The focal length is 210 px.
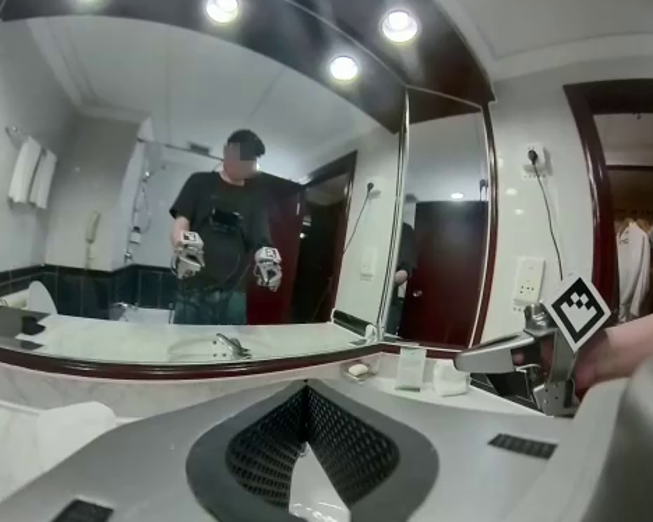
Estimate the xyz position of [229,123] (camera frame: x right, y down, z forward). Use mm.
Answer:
(-726, -1086, 1379)

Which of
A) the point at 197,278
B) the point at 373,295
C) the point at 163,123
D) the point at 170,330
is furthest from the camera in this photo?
the point at 163,123

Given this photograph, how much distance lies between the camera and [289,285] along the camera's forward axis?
197.9 centimetres

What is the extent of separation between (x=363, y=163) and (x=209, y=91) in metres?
1.111

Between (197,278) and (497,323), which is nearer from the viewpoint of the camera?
(497,323)

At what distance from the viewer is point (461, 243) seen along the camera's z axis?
1.720 metres

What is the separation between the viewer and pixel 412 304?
6.471 ft

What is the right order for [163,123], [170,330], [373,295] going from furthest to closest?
[163,123] > [373,295] > [170,330]

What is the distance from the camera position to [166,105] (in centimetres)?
107.5

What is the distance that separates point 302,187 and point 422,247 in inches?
51.23

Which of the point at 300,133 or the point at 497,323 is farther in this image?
the point at 300,133

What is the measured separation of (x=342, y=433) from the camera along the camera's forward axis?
0.072 metres

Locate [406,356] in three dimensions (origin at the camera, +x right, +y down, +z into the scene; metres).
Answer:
(0.271, 0.313, 0.641)

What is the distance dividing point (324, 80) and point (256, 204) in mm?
683

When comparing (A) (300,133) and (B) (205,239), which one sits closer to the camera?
(B) (205,239)

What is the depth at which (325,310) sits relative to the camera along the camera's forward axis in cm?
140.3

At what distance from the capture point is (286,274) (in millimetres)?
1943

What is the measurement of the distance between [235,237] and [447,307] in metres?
1.770

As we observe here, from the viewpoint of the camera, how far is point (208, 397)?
1.140 feet

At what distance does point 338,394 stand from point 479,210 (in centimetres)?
209.7

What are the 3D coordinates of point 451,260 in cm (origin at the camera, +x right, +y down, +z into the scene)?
(111.9, -1.6, 176.5)

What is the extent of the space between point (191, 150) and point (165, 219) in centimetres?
75.0

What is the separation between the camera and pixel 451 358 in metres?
0.651
